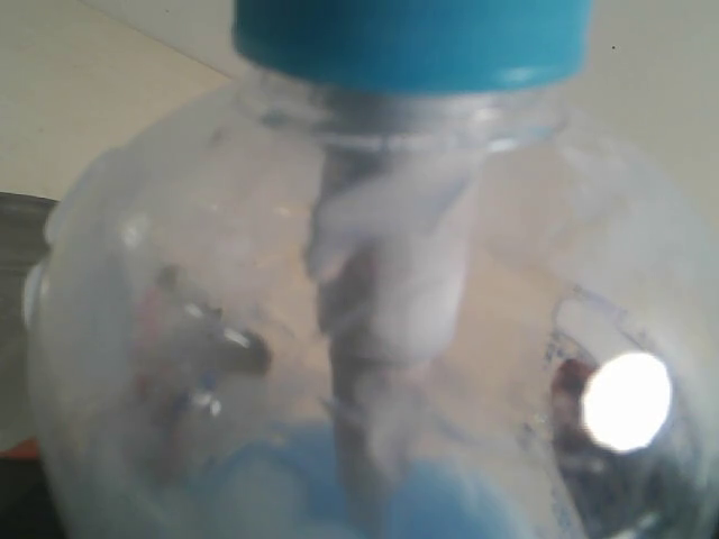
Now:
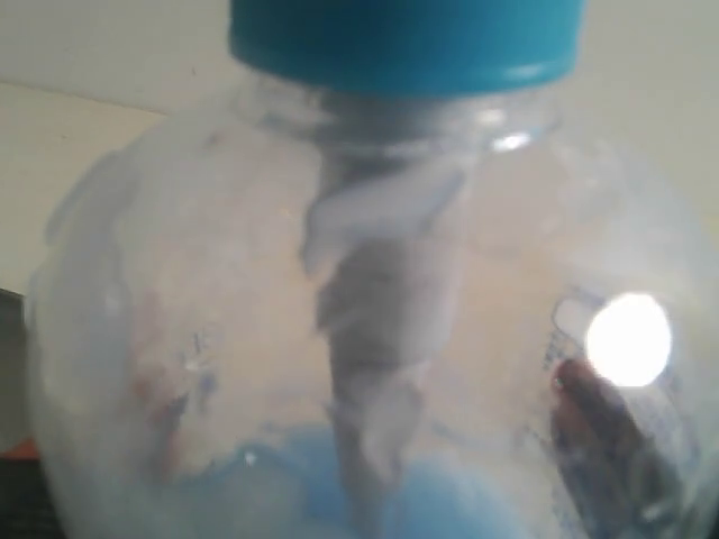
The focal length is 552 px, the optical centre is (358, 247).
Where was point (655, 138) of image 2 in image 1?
out of view
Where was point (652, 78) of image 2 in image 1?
out of view
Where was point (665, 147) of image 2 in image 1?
out of view
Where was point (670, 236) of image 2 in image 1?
out of view
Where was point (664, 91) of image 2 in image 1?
out of view
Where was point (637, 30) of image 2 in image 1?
out of view
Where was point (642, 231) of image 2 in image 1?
out of view
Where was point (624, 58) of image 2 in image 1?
out of view
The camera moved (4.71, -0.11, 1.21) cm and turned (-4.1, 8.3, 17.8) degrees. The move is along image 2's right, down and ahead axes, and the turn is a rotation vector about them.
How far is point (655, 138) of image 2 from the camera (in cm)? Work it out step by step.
In image 1: out of view, so can't triangulate
Depth by eye ≈ 48.1 cm
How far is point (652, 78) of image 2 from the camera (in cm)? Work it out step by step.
In image 1: out of view, so can't triangulate
Depth by eye ≈ 45.4 cm
